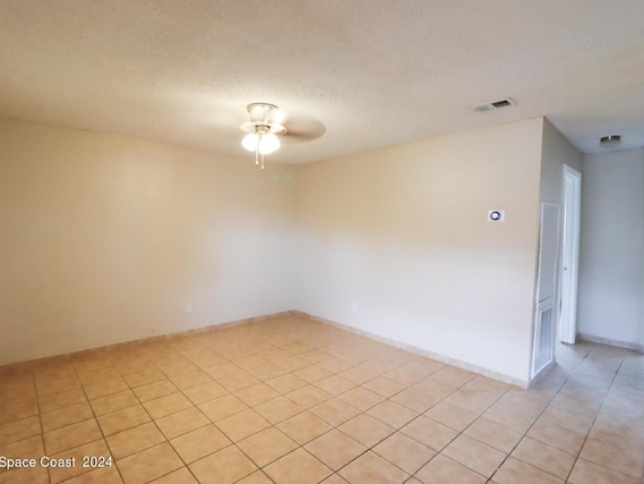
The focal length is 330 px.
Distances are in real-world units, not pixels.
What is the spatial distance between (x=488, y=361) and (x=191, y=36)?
3.54 m

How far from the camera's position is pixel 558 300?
11.9ft

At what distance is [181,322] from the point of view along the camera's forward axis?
4172mm

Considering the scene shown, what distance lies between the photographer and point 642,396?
292 centimetres

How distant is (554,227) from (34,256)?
5.08 metres

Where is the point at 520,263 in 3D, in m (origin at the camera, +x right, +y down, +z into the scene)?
(1.79, 0.19, 3.06)

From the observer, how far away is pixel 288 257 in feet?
17.3

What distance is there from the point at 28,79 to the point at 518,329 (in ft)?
14.2

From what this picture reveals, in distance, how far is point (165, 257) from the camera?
4001 mm

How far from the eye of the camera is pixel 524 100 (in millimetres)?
2520

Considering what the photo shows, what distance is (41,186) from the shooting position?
3178 millimetres

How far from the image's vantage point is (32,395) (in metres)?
2.65

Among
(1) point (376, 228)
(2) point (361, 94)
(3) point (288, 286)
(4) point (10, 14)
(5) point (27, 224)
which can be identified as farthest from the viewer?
(3) point (288, 286)

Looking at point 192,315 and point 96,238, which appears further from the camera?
point 192,315

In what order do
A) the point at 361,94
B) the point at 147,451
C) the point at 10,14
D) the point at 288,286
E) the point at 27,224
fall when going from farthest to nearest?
the point at 288,286 → the point at 27,224 → the point at 361,94 → the point at 147,451 → the point at 10,14

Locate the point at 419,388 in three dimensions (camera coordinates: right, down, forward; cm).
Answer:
(87, 131, 299)

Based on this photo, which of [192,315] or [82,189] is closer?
[82,189]

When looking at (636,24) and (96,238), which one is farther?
(96,238)

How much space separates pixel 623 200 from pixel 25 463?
237 inches

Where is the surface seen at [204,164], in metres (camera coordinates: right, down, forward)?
(-1.54, -1.00, 4.28)

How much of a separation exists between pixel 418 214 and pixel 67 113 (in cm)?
355

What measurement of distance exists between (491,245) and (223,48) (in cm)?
281

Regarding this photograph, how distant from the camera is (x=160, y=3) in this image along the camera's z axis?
1.46m
